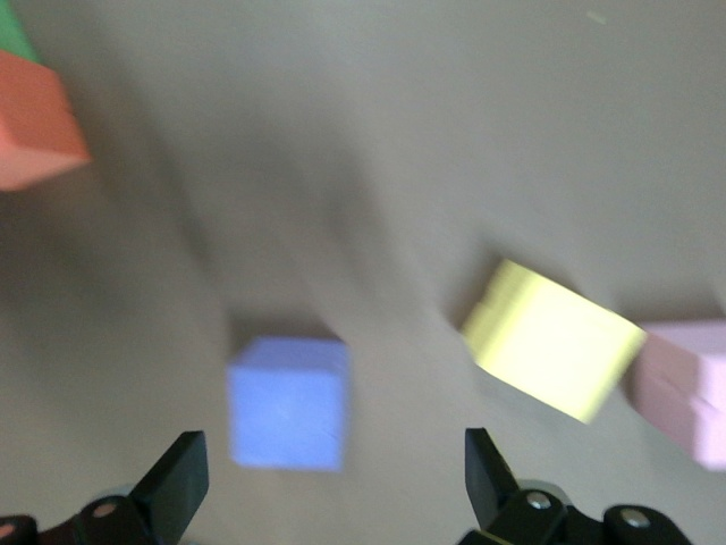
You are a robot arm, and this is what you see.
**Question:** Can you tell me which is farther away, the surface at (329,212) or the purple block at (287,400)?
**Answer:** Between the surface at (329,212) and the purple block at (287,400), the one lying at greater depth is the surface at (329,212).

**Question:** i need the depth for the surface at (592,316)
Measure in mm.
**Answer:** Measured from the camera, the surface at (592,316) is 229 millimetres away.

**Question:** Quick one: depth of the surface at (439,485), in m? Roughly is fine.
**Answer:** Along the camera's viewing axis, the surface at (439,485) is 0.31 metres out.

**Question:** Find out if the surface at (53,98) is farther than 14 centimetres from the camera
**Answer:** yep

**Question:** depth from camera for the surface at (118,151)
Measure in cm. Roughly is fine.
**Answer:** The z-distance from the camera to the surface at (118,151) is 28 centimetres.

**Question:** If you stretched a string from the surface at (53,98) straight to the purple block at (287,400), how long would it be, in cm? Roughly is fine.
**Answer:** The distance from the surface at (53,98) to the purple block at (287,400) is 23 centimetres.

